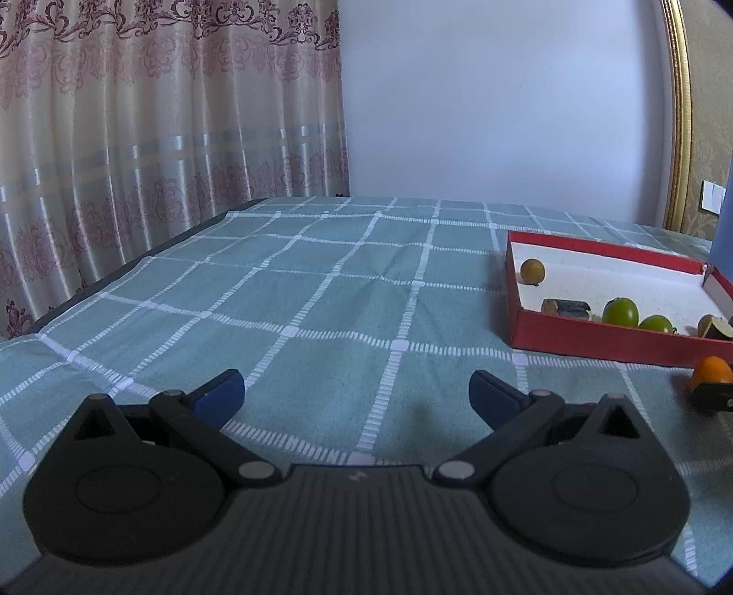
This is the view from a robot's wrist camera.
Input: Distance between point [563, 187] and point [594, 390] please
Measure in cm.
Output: Roughly 101.3cm
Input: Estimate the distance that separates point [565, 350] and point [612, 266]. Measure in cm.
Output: Roughly 20.5cm
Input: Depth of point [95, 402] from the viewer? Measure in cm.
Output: Roughly 7.4cm
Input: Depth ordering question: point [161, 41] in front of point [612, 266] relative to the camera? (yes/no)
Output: No
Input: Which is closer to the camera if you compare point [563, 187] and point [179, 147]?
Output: Point [179, 147]
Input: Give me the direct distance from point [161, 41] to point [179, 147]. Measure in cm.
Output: Roughly 32.0cm
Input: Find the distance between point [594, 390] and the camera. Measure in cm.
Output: Roughly 18.5cm
